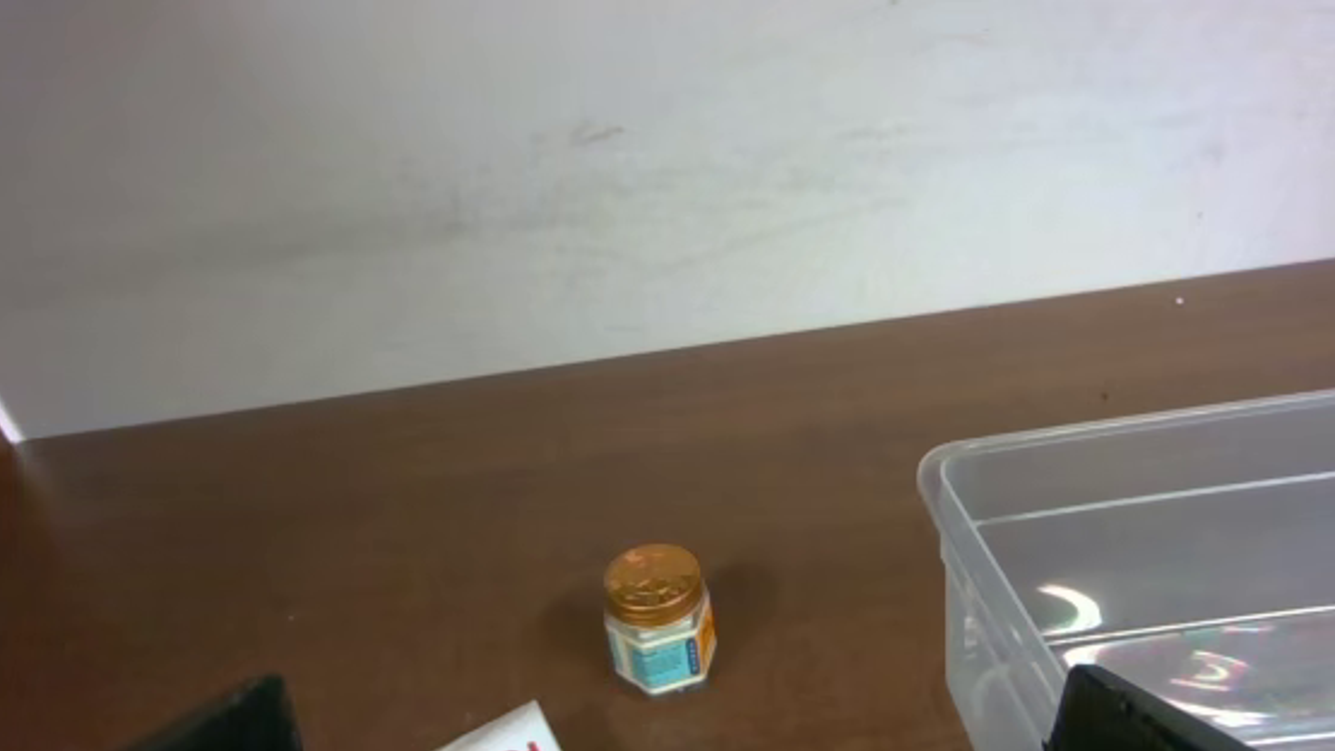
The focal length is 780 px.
Tell me how wide the jar at (662, 639) is.
A. 4.2 centimeters B. 2.3 centimeters C. 1.2 centimeters
=> A
